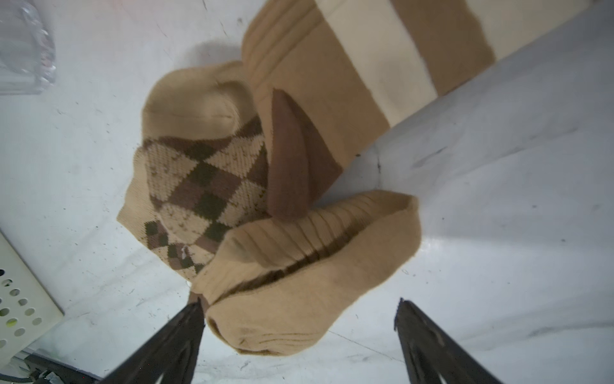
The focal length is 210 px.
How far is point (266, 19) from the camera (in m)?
0.093
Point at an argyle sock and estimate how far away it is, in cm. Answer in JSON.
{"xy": [199, 180], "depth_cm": 10.9}
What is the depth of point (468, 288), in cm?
12.0
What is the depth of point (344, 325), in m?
0.154
